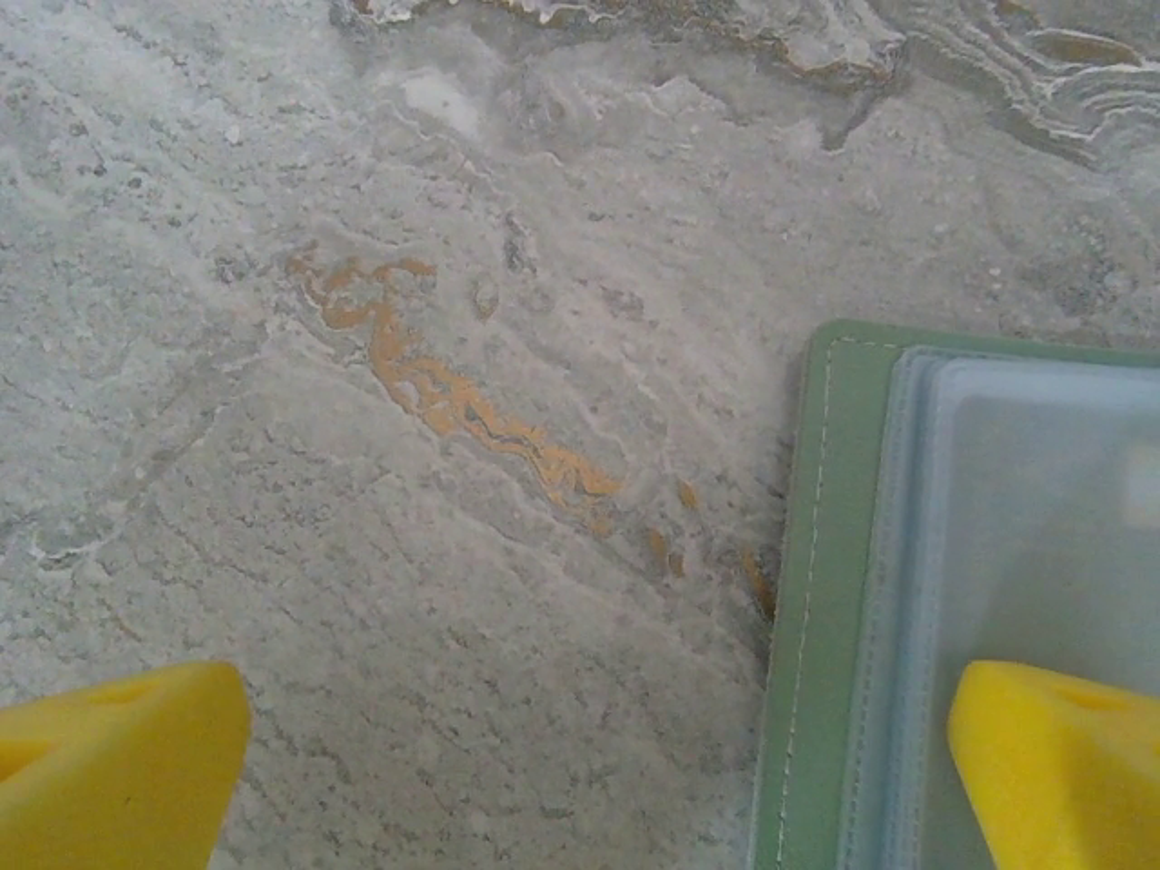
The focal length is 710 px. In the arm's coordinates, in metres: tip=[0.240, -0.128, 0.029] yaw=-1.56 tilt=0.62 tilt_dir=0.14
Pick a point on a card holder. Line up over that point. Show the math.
Card holder: pixel (825, 600)
Going straight down, the gripper lands at: (609, 681)
Gap right in the picture ~ 0.033 m
Gap up in the picture ~ 0.013 m
Picture right, in the arm's axes = (cos(yaw), sin(yaw)) = (cos(-1.56), sin(-1.56)) = (0.011, -1.000)
Picture up, in the arm's axes = (-sin(yaw), cos(yaw)) = (1.000, 0.011)
Move = gap right * picture right + gap up * picture up = 0.033 * (0.011, -1.000) + 0.013 * (1.000, 0.011) = (0.013, -0.033) m
Goal = tip + move = (0.240, -0.128) + (0.013, -0.033) = (0.253, -0.161) m
Length of the move = sqrt(0.013**2 + (-0.033)**2) = 0.035 m
Already lined up (within 0.02 m)? 0.035 >= 0.02, so no
